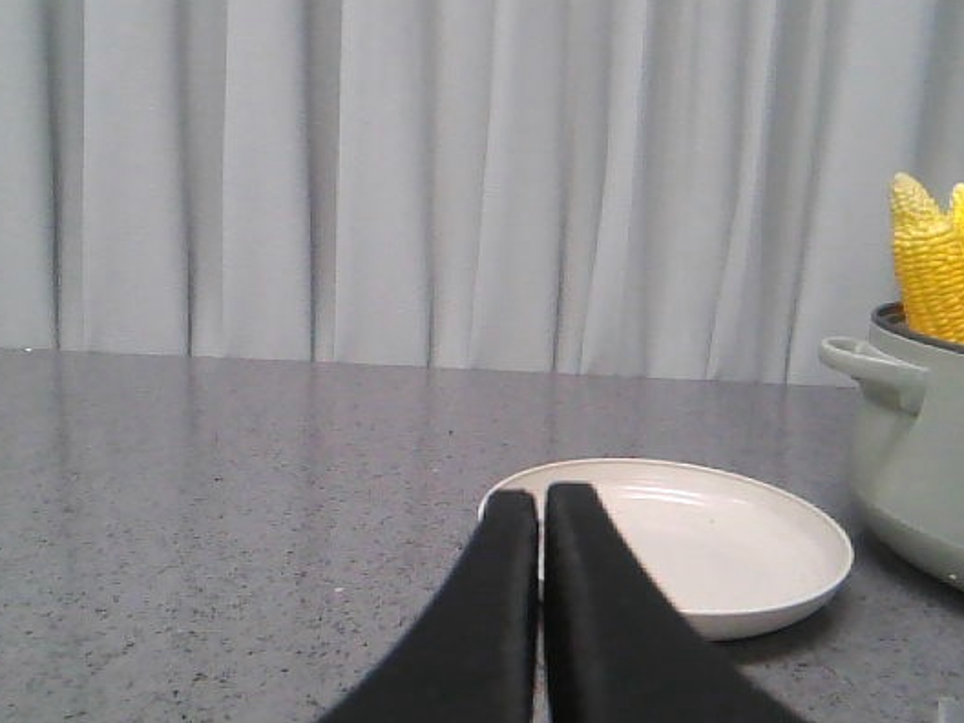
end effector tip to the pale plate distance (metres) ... 0.400
